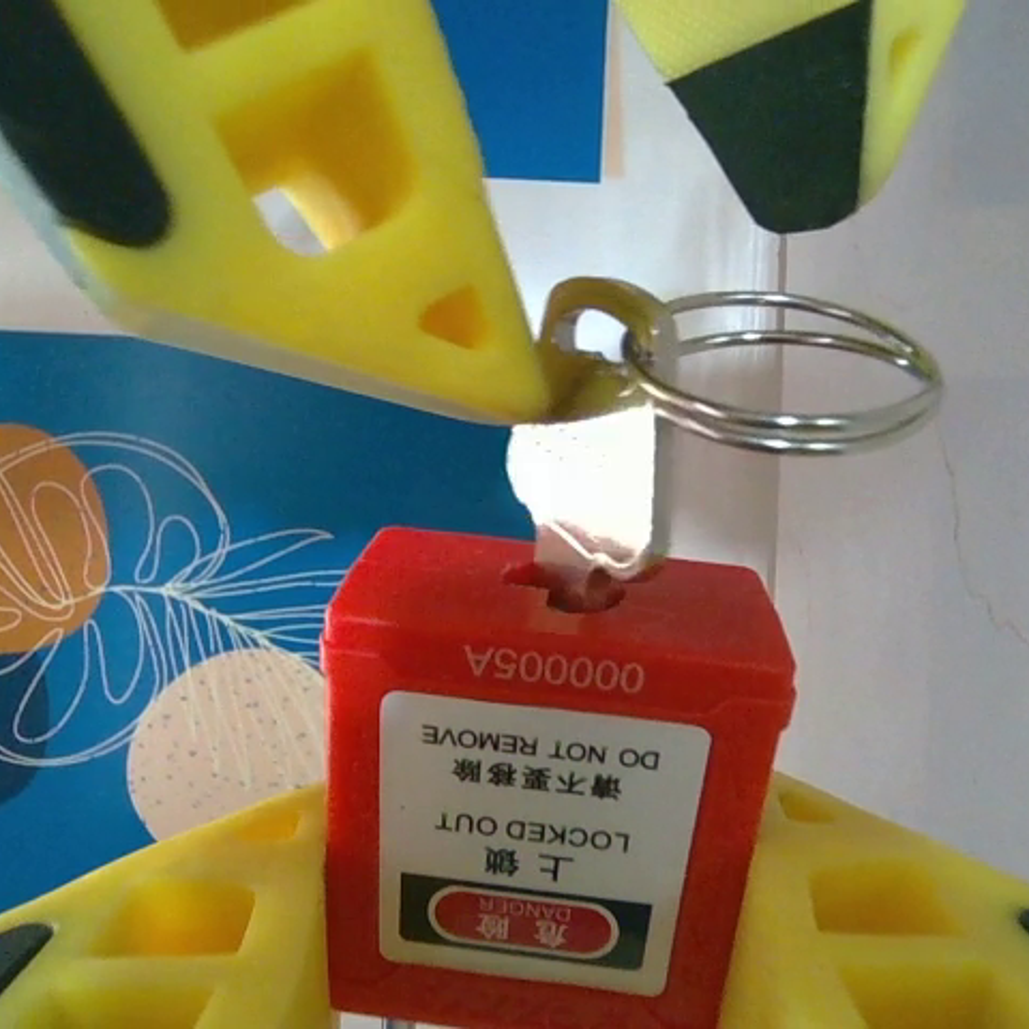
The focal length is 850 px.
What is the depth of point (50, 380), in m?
0.570
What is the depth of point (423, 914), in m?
0.073
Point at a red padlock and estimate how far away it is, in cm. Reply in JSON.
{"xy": [547, 781], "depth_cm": 7.2}
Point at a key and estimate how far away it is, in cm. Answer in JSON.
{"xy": [586, 470], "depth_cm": 7.8}
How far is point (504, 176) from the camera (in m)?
0.599
